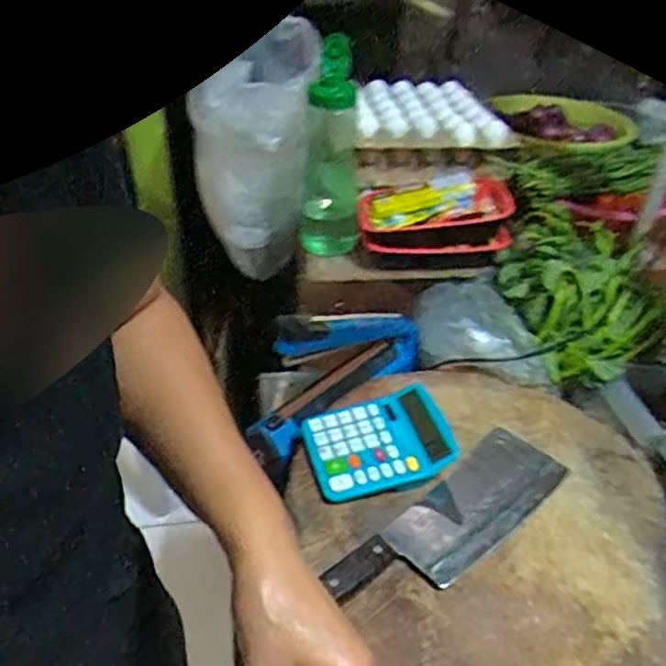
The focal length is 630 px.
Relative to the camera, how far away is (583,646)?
530 mm

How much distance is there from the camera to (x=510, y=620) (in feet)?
1.803

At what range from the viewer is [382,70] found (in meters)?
1.169

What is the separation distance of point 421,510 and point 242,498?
0.963ft

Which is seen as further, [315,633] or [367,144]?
[367,144]

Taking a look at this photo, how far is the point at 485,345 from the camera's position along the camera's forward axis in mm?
791

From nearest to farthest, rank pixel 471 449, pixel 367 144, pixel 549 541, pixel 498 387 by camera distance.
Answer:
pixel 549 541 → pixel 471 449 → pixel 498 387 → pixel 367 144

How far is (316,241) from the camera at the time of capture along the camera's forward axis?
0.955 m

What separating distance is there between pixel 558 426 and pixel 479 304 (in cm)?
18.0

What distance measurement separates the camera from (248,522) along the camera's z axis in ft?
1.236

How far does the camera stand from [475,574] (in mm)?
585

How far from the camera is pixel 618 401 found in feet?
2.411

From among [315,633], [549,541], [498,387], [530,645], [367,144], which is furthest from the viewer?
[367,144]

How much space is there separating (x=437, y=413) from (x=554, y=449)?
14.1 centimetres

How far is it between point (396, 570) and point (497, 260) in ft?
1.707

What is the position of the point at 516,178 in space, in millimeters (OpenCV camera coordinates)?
(276, -232, 943)

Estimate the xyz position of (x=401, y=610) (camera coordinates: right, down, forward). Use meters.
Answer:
(0.060, 0.242, 0.549)

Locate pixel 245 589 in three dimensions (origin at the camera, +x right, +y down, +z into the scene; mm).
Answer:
(-49, 145, 355)

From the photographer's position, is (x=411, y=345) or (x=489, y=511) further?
(x=411, y=345)

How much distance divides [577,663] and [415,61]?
107.0cm

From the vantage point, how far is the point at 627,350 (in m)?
0.780

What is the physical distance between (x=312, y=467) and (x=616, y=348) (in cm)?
40.5
